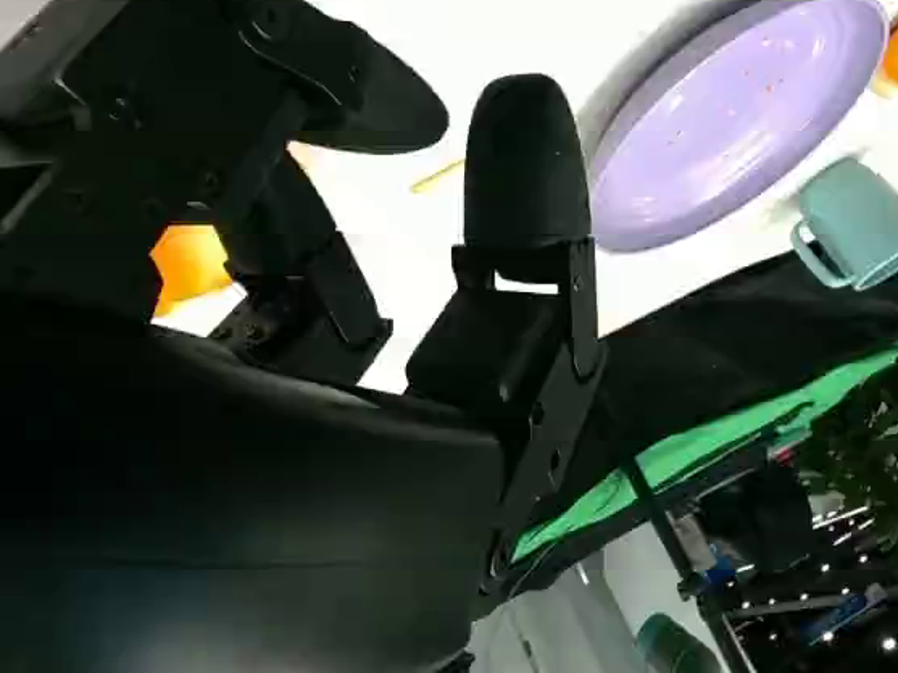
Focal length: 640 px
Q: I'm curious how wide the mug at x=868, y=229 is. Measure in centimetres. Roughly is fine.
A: 11 centimetres
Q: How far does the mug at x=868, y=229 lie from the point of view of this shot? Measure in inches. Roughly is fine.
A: 20 inches
